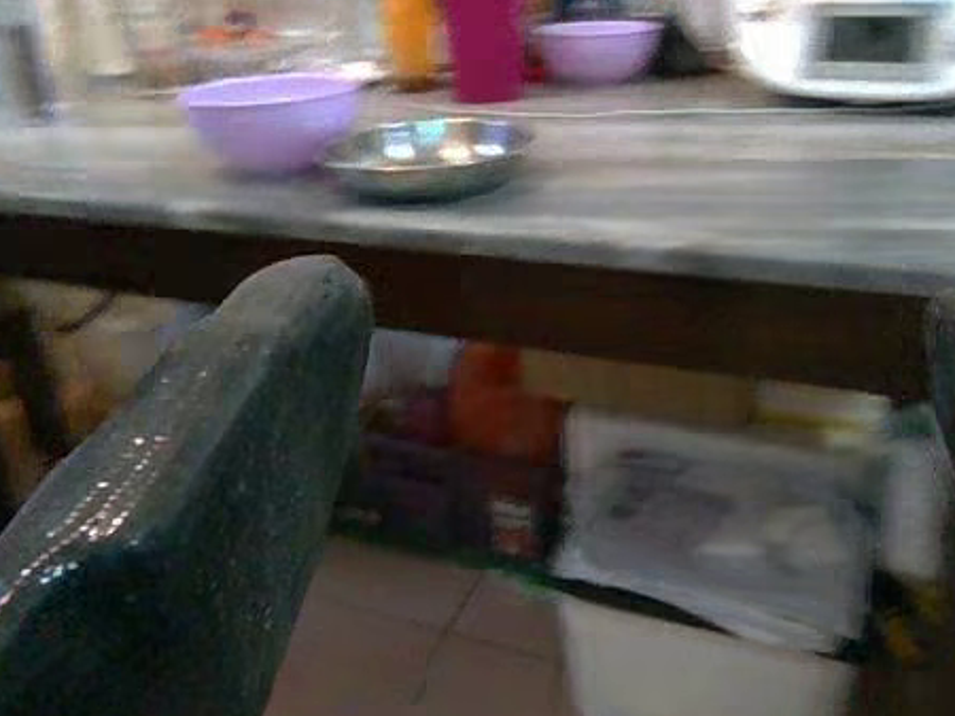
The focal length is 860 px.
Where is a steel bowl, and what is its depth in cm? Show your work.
Position in the image: (431, 149)
Opposite edges: (327, 157), (523, 157)
Size in the image = 523 - 327 = 196 px
Physical size ~ 15.1 cm
Distance = focal length * physical size / size in the image = 860 * 15.1 / 196 = 66.3 cm
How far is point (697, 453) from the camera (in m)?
1.06
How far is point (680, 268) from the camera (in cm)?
51.2
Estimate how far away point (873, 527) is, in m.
0.93
